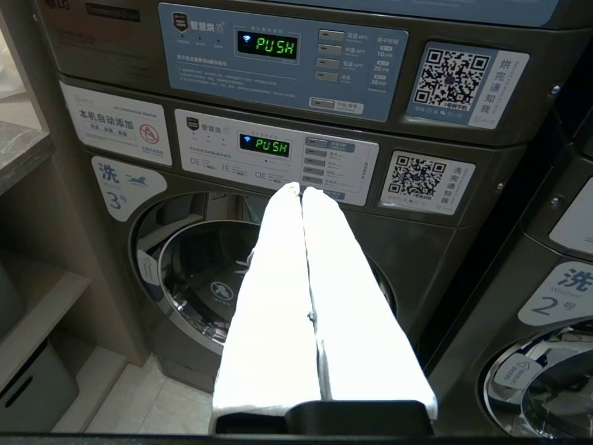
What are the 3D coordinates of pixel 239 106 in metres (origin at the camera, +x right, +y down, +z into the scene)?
(-0.074, -0.147, 0.515)

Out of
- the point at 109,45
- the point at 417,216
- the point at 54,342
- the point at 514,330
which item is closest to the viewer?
the point at 109,45

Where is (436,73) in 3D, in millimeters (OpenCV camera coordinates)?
(147, -158, 446)

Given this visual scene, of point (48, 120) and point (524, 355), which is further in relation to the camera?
point (524, 355)

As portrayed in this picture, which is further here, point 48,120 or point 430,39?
point 48,120

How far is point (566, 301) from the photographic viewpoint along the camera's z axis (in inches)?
24.14

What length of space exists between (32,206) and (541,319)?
953 millimetres

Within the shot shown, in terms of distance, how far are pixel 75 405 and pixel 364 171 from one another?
43.97 inches

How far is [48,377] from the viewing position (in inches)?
38.42

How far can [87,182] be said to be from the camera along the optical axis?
732 mm

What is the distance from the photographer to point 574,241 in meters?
0.546

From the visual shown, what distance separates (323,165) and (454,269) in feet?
0.937

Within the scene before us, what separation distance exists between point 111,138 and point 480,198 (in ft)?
1.765

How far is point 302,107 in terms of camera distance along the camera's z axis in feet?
1.628

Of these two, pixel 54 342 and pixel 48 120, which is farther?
pixel 54 342

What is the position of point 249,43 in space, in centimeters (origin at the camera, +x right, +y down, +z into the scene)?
(-5.4, -20.1, 45.6)

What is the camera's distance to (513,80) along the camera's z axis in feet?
1.429

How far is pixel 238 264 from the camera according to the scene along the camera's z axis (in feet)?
2.562

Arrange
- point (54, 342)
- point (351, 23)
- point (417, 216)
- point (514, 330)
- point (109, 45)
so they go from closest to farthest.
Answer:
point (351, 23), point (109, 45), point (417, 216), point (514, 330), point (54, 342)

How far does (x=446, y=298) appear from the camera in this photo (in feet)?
2.560

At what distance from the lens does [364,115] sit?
0.490m

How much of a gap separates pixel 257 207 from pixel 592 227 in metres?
0.440

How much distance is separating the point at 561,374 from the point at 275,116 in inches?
26.06
